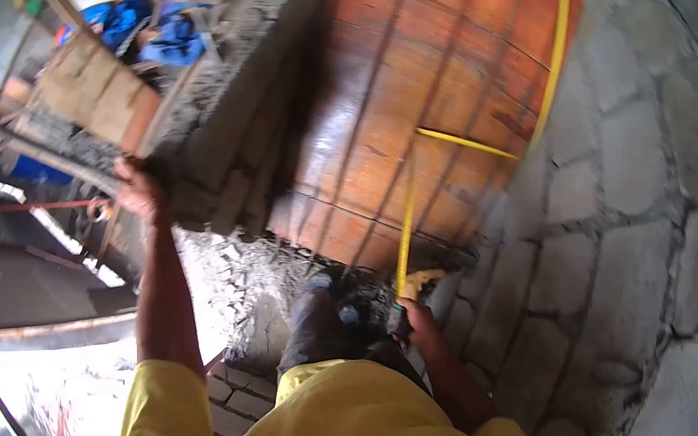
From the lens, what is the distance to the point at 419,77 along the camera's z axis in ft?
2.675

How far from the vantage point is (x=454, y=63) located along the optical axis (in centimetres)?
77.9

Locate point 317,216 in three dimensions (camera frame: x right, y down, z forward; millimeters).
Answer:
(-127, -7, 1149)

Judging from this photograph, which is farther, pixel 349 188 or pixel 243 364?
pixel 243 364

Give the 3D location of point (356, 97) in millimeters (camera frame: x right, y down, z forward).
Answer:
(28, -417, 911)

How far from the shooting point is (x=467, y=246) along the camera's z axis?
1092 millimetres

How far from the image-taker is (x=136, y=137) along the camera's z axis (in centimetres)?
181.7

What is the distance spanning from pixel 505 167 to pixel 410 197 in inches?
16.35

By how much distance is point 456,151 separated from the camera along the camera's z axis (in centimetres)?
91.3

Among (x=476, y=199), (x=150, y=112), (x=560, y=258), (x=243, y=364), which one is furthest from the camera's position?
(x=150, y=112)

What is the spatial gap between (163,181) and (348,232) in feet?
2.805

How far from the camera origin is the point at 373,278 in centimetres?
135.0

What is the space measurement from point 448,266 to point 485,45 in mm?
904

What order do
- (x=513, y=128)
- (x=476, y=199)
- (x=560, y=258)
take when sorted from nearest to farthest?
1. (x=560, y=258)
2. (x=513, y=128)
3. (x=476, y=199)

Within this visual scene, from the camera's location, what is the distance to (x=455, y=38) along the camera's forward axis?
2.378ft

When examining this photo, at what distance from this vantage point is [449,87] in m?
0.821

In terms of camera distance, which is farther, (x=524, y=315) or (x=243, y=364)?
(x=243, y=364)

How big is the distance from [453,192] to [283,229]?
2.491 feet

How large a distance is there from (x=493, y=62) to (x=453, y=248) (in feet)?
2.503

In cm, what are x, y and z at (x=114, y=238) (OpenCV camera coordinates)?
(-198.5, 18.8, 175.5)

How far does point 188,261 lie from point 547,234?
203.1 centimetres

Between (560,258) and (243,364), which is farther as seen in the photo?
(243,364)

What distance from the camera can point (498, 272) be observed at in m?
0.830
